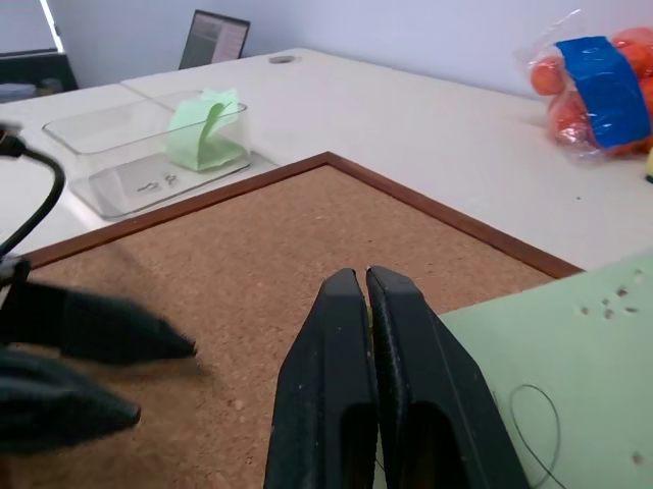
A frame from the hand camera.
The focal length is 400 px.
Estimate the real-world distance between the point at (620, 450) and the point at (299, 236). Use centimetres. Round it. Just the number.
21
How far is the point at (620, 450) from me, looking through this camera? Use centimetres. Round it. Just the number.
7
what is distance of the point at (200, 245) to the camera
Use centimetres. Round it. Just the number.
26
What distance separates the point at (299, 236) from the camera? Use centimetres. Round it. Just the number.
26
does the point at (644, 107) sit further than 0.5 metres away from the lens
no
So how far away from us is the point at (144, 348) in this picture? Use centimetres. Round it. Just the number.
17
